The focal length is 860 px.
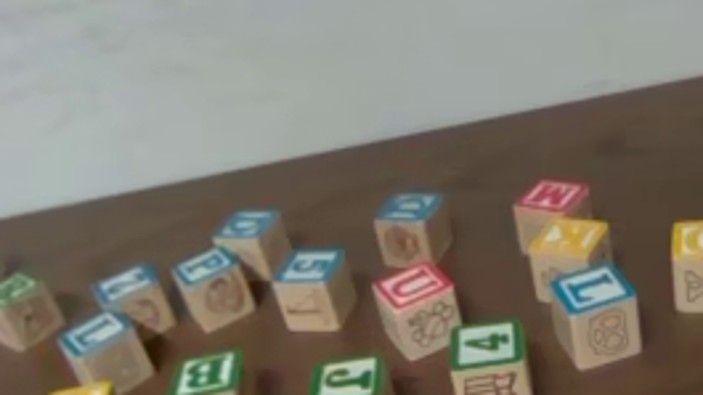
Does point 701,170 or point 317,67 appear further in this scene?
point 317,67

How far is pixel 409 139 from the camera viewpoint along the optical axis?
0.624 metres

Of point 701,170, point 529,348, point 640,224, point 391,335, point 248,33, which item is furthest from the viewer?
point 248,33

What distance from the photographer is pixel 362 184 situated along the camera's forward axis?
22.63 inches

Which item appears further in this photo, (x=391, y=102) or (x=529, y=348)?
(x=391, y=102)

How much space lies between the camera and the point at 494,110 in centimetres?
61.7

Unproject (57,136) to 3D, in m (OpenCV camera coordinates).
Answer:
(-0.208, -0.043, 0.645)

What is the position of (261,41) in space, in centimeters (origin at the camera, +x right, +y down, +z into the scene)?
(-5.9, -10.6, 60.4)

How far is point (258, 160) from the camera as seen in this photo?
25.38 inches

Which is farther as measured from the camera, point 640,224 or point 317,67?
point 317,67

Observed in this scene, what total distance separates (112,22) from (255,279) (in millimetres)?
224

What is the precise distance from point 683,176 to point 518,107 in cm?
16.1

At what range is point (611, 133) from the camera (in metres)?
0.552

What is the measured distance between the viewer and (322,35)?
60.1cm

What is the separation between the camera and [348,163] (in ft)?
2.007

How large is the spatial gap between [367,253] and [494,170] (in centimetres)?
10.7

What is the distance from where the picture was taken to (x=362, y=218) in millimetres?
532

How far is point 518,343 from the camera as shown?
1.116 ft

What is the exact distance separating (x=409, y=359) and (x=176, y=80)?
0.310 meters

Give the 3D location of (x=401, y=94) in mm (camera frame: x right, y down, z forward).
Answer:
(38, -73, 616)

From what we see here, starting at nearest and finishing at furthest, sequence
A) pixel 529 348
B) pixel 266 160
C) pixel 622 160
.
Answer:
1. pixel 529 348
2. pixel 622 160
3. pixel 266 160

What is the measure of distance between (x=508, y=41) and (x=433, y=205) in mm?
187

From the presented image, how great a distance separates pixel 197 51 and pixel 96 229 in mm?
142
